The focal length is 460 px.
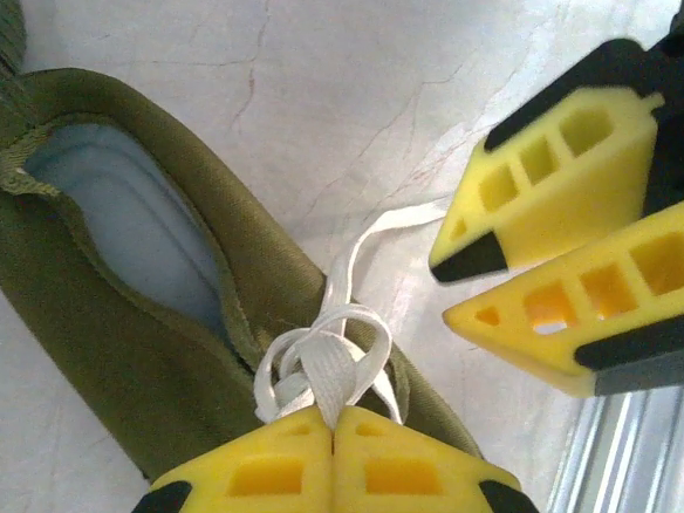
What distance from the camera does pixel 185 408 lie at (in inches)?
5.83

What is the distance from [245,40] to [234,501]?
0.644 ft

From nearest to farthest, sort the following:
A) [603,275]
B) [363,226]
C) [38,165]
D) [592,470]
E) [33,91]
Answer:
[603,275] < [33,91] < [38,165] < [363,226] < [592,470]

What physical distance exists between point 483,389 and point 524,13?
213 mm

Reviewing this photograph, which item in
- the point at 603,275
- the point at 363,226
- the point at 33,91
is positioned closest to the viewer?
the point at 603,275

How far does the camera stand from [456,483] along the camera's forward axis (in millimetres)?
64

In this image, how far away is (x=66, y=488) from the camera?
0.554 feet

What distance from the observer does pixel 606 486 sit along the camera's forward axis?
0.264 metres

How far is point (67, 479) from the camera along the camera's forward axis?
0.555ft

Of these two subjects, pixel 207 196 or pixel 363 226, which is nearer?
pixel 207 196

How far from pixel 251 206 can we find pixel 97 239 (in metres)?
0.056

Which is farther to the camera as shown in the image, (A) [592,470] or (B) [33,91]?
(A) [592,470]

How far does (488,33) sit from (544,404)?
0.207 meters

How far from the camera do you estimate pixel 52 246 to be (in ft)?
0.447

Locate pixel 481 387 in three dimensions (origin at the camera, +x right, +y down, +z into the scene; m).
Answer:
(0.073, 0.068, 0.240)

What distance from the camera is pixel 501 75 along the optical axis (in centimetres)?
25.7

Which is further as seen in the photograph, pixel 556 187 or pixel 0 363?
pixel 0 363

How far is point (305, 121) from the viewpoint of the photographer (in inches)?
8.38

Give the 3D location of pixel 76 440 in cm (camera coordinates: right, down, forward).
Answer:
(-10.1, 7.0, 17.1)

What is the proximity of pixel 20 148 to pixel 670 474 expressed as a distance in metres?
0.369

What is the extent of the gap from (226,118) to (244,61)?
28 millimetres

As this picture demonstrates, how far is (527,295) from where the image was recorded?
0.104 meters

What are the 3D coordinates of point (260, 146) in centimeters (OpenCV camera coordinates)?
(-3.6, -4.9, 20.4)
